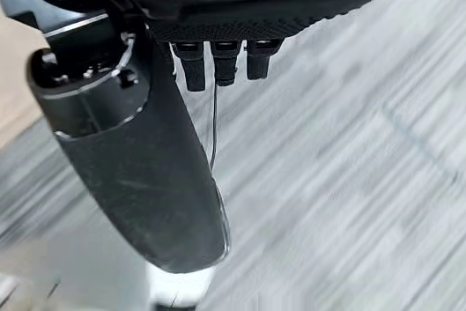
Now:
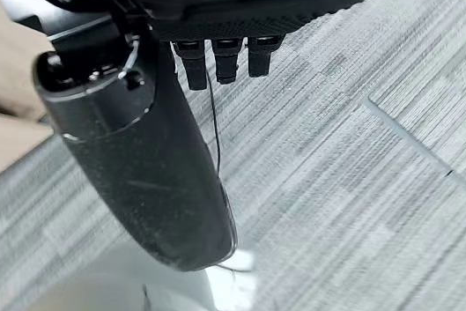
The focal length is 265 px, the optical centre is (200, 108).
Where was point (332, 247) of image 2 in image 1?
[350, 248]
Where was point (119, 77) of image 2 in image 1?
moved
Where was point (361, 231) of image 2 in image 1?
[376, 233]
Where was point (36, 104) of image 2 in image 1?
hidden
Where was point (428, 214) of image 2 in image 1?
[437, 217]
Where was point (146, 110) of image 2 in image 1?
on the gripper
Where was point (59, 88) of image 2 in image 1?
on the gripper
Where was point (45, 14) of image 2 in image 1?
on the gripper
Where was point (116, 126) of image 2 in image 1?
on the gripper
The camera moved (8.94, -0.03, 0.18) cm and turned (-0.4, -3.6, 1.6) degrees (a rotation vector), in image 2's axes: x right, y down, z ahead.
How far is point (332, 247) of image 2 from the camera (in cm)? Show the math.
Same point in image 1: (350, 248)
Lens distortion: small
Corrected for the turn = (350, 248) rotated by (0.4, 3.6, -1.6) degrees = (376, 246)
Parallax in x = 376 - 332 = 44 px
Pixels from centre = 376 - 200 = 176 px
Depth = (focal length * move right - pixels from centre * move ahead) / parallax = (265 * 8.94 - 176 * 0.18) / 44 = (2369.1 - 31.68) / 44 = 2337.42 / 44 = 53.1 cm
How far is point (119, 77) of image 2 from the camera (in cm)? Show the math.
Same point in image 1: it moved, so can't triangulate
Estimated depth ~ 6.6 cm
